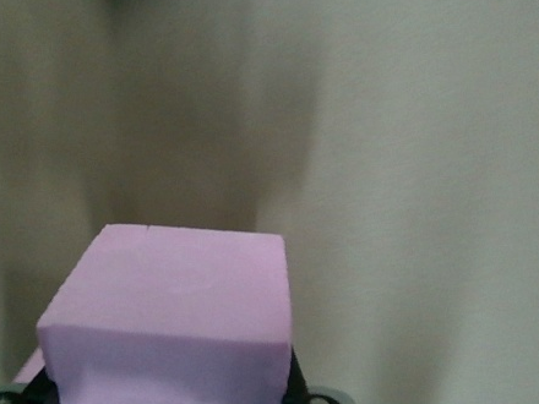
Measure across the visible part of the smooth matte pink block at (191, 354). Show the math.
Real span ≈ 6.2 cm
Endpoints: (43, 354), (289, 354)
Span in the image = 289 - 43 = 246 px
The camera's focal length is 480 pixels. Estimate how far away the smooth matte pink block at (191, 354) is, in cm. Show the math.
Distance = focal length · real span / span in the image = 480 · 6.2 / 246 = 12.1 cm
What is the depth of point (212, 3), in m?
0.190
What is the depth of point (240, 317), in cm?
12.1
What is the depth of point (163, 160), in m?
0.210
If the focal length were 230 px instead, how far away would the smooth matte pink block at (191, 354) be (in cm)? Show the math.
Distance = focal length · real span / span in the image = 230 · 6.2 / 246 = 5.8 cm
